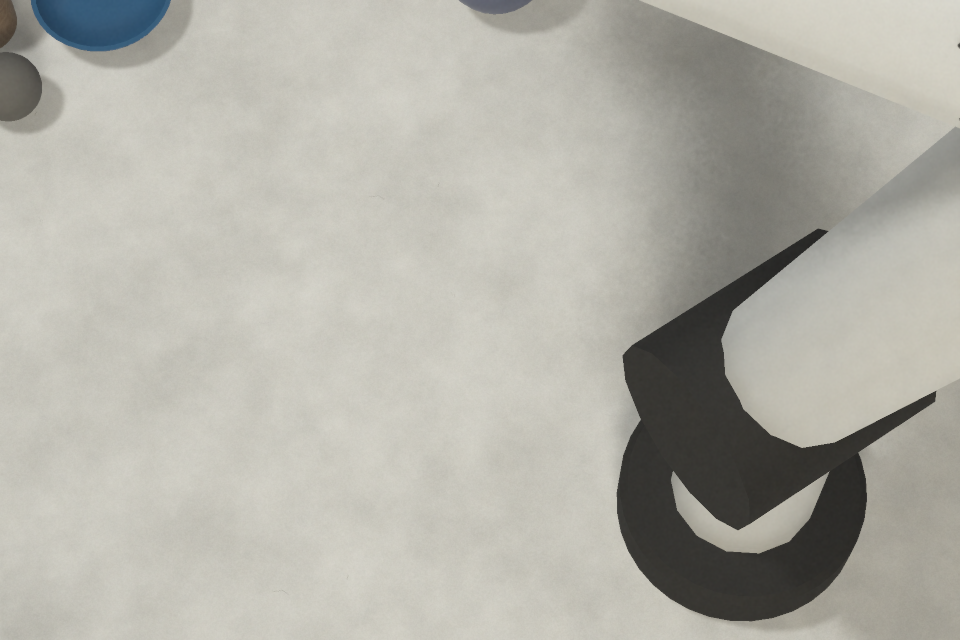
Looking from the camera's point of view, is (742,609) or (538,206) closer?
(742,609)

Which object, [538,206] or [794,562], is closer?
[794,562]

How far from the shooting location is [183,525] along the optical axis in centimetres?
119.7

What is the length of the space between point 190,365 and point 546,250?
0.211 m

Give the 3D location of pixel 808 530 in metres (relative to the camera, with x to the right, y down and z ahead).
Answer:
(0.171, 0.110, 1.160)

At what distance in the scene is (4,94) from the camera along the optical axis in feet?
4.153

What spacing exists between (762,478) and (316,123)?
42.1 centimetres

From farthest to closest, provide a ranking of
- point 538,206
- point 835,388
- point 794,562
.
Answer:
1. point 538,206
2. point 794,562
3. point 835,388

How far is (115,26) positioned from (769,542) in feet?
1.631

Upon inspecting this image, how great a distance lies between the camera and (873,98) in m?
1.306

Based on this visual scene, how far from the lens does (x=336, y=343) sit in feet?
4.071

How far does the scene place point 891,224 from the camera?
767 mm

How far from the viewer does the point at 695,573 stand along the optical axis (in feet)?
3.773

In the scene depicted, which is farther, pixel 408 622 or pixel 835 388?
pixel 408 622

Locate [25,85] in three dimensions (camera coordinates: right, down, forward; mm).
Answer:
(-259, -134, 1270)

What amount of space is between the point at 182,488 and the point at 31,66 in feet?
0.872

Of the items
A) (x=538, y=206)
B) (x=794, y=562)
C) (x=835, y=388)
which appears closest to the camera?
(x=835, y=388)

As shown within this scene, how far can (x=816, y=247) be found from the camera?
87.4cm

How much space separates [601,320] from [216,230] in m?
0.225

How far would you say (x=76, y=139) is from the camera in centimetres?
129.3

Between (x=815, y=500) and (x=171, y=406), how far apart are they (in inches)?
13.99

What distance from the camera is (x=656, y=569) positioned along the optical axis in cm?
115.6

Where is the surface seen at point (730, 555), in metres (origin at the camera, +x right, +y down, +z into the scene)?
(0.130, 0.122, 1.154)
